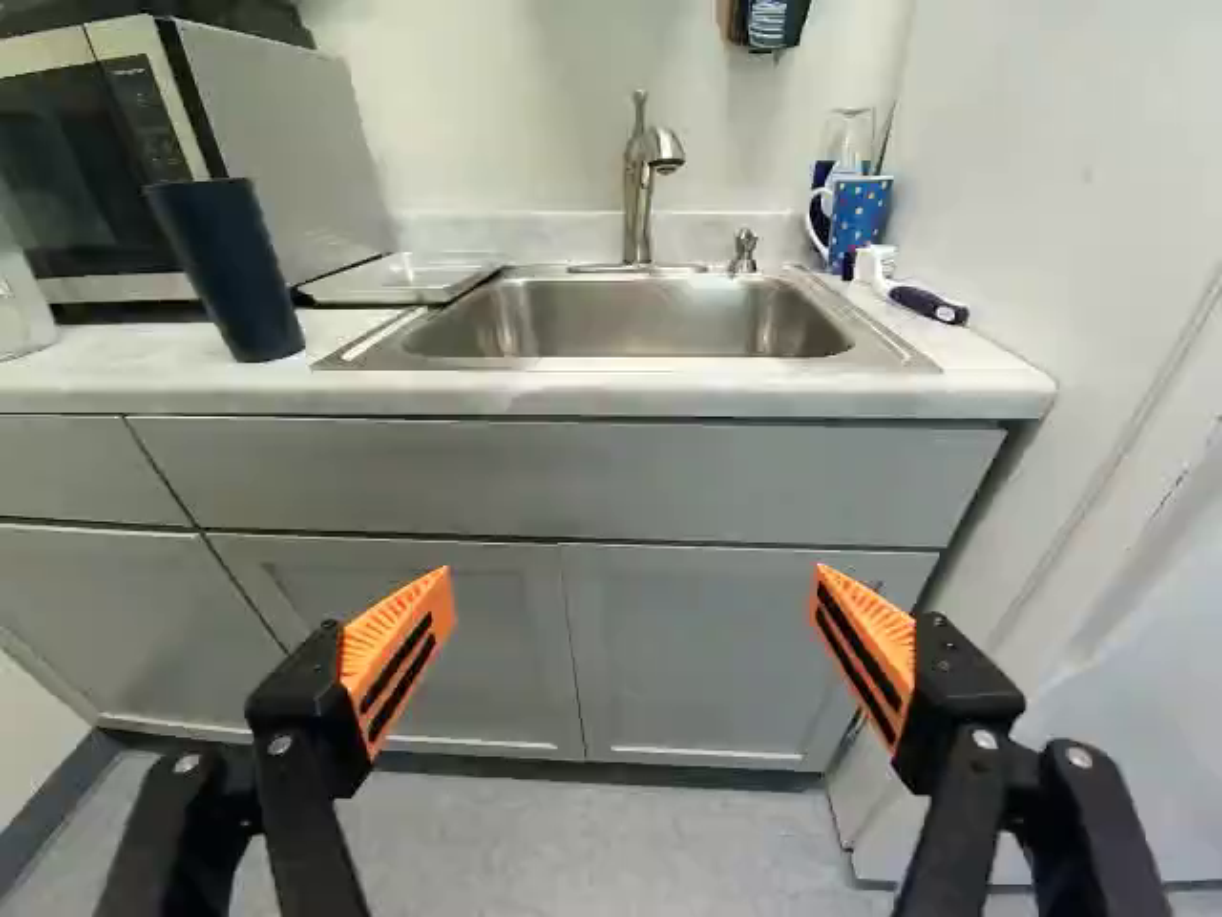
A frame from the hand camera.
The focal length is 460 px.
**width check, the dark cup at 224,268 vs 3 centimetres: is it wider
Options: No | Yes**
Yes

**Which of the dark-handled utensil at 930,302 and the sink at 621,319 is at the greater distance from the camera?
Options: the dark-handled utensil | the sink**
the sink

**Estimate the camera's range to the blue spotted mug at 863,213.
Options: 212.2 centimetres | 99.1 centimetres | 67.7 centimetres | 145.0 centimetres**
67.7 centimetres

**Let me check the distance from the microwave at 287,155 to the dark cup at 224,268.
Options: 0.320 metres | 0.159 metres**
0.320 metres

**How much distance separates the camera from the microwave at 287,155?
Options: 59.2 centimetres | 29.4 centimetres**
59.2 centimetres

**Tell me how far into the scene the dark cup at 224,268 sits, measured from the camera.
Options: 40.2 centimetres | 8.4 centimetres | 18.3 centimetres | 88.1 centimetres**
40.2 centimetres

